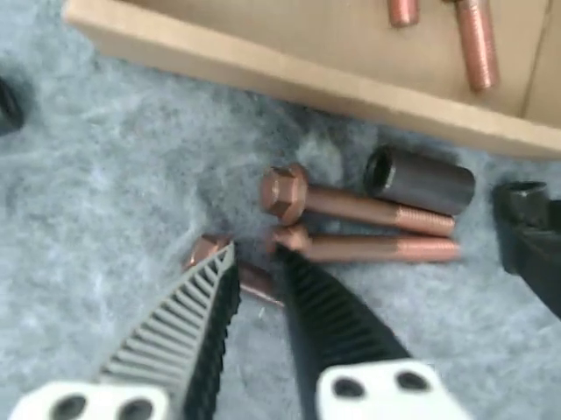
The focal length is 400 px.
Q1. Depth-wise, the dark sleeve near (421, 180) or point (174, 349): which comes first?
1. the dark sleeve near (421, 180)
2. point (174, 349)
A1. 2. point (174, 349)

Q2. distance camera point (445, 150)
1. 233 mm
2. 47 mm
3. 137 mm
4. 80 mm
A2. 3. 137 mm

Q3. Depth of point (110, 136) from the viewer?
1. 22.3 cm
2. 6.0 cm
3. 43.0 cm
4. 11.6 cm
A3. 4. 11.6 cm

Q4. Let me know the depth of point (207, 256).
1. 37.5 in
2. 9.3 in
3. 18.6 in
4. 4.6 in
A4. 4. 4.6 in

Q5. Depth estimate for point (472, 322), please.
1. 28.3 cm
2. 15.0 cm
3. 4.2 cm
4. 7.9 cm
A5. 2. 15.0 cm

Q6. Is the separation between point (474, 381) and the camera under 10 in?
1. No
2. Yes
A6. 2. Yes

